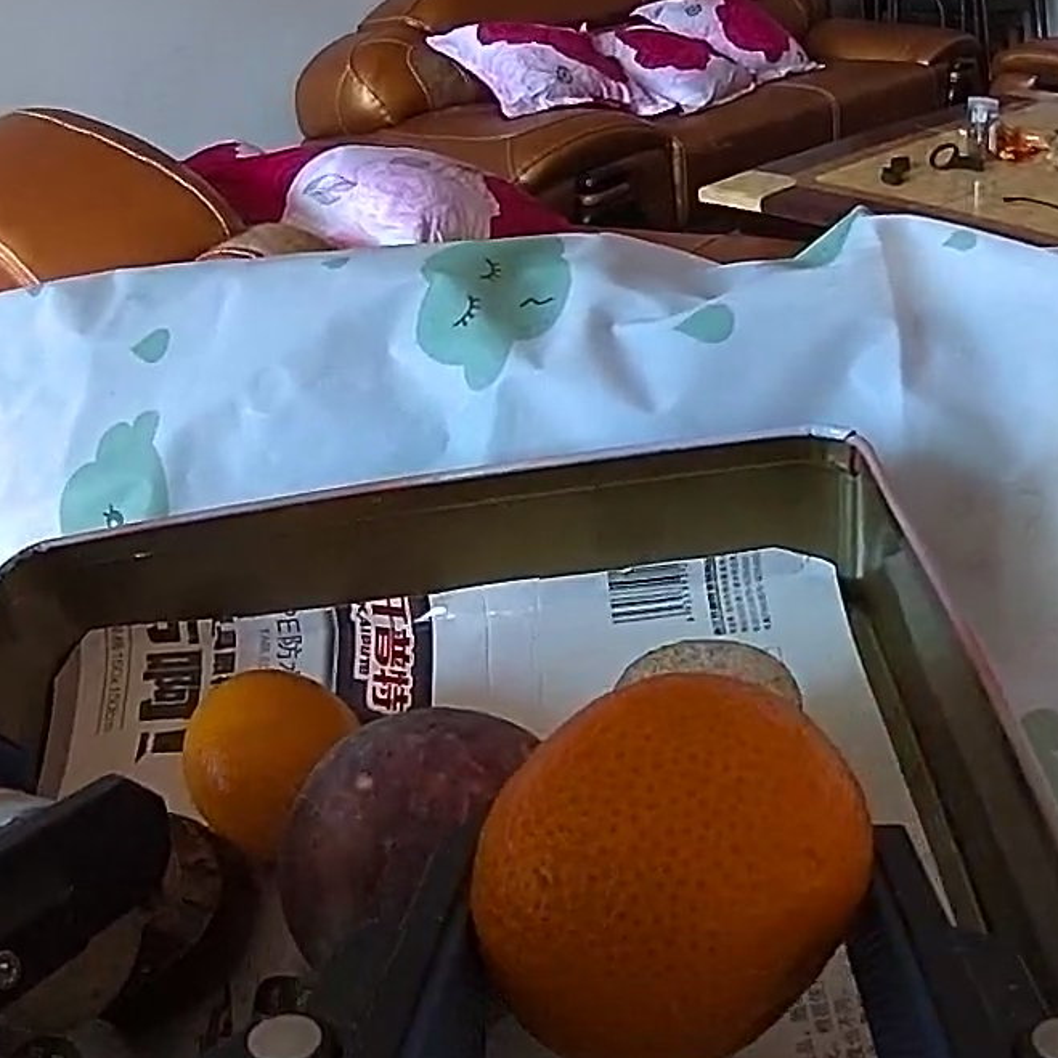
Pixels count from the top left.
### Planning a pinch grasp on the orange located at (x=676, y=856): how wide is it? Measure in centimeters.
4.4 centimeters

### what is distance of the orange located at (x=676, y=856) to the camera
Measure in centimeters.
9.3 centimeters

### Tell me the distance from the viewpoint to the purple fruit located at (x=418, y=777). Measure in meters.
0.132 meters

